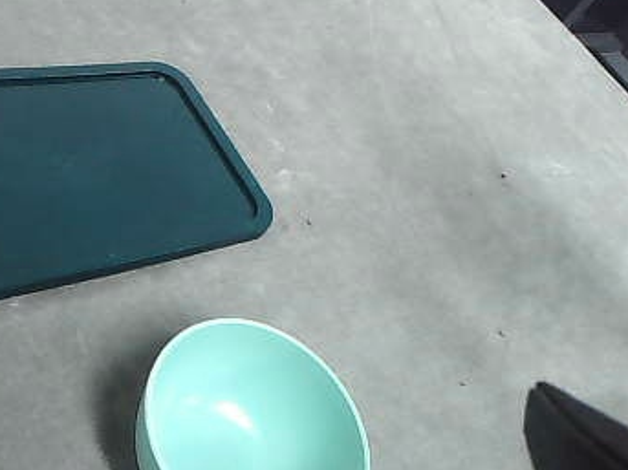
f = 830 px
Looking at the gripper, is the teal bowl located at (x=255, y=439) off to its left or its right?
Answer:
right
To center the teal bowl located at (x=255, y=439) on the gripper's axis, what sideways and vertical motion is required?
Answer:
right 0.016 m, down 0.200 m
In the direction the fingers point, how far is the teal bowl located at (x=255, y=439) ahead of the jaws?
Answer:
roughly 0.269 m
